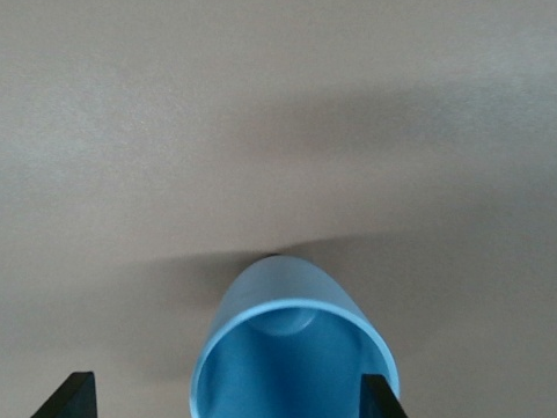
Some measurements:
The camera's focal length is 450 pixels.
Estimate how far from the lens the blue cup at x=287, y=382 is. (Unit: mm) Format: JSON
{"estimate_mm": 220}

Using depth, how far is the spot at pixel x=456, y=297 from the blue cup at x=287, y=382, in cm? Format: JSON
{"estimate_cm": 11.7}

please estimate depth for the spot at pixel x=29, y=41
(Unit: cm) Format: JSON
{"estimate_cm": 23.1}

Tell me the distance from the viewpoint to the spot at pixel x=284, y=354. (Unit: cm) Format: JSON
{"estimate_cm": 24.4}

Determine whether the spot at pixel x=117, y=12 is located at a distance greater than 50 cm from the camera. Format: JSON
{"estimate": false}

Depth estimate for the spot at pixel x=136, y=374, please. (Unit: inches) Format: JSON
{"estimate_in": 10.4}

